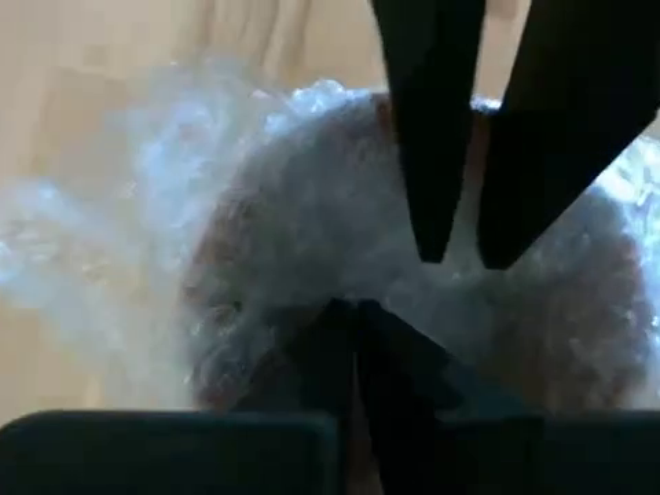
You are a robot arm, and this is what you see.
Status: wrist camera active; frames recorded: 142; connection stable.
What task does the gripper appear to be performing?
Handling plastic wrapping material
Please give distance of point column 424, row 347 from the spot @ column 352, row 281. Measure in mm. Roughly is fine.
24
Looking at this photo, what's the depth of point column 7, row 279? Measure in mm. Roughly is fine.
155
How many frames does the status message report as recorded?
The status message reports 142 frames recorded.
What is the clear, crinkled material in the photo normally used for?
It is normally used to protect fragile items during storage or transport.
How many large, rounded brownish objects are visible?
There is one large, rounded brownish object visible.
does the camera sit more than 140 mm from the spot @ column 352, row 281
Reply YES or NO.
NO
